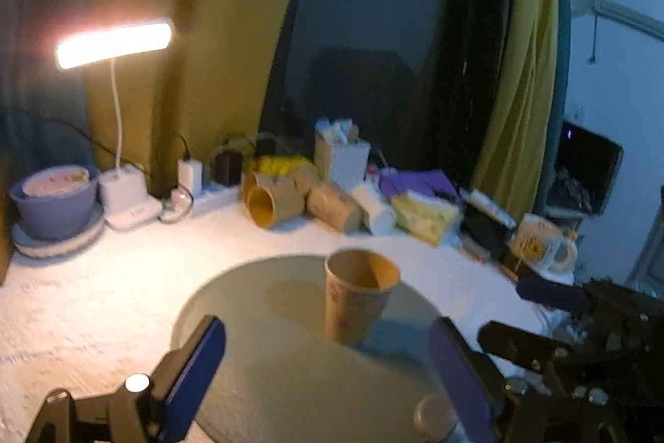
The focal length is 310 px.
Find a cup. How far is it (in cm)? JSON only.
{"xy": [358, 294], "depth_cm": 26.4}
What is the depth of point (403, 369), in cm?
28.9
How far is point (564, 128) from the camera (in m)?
1.462
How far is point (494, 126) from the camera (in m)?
1.031
